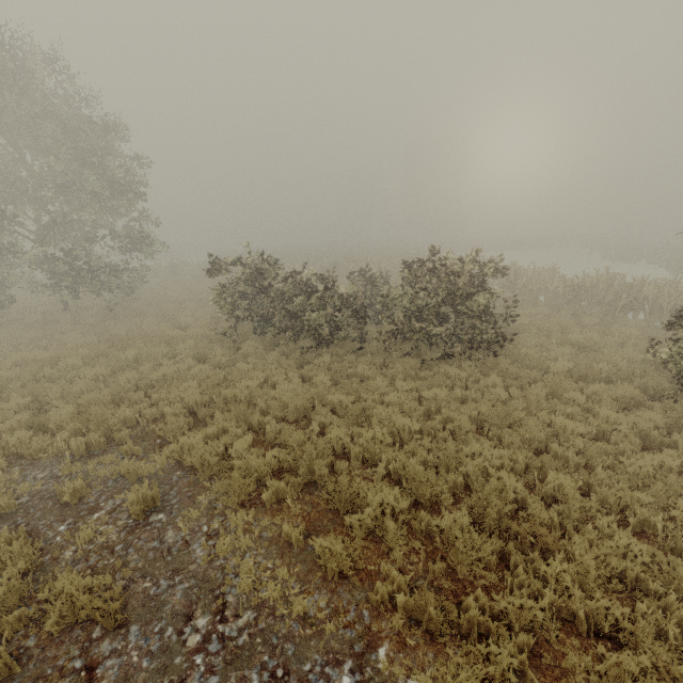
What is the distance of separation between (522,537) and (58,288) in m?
19.8

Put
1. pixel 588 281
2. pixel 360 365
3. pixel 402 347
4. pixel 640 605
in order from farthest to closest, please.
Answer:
pixel 588 281, pixel 402 347, pixel 360 365, pixel 640 605

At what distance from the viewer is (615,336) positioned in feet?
41.0

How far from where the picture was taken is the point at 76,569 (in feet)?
15.9

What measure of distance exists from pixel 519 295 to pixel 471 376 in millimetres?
10138

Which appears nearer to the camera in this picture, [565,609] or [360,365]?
[565,609]

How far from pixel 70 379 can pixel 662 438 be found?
15.3 m

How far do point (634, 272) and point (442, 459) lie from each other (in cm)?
3443

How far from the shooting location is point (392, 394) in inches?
330

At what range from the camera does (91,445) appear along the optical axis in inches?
293

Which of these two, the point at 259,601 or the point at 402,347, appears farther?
the point at 402,347

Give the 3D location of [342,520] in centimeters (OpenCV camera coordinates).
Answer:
(1, 287, 548)

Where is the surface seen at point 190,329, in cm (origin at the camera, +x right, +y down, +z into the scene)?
(-670, -54, 1515)

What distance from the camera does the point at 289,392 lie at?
8.81 m

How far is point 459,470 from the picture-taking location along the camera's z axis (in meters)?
5.91

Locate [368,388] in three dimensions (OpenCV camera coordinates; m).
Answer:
(0.71, 1.24, 8.95)

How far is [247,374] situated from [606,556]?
8.72 metres

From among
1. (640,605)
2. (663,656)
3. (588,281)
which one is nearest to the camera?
(663,656)

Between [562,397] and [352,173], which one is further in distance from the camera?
[352,173]

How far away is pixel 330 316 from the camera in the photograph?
37.4ft

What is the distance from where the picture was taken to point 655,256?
3184 centimetres

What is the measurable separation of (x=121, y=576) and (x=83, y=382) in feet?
23.4
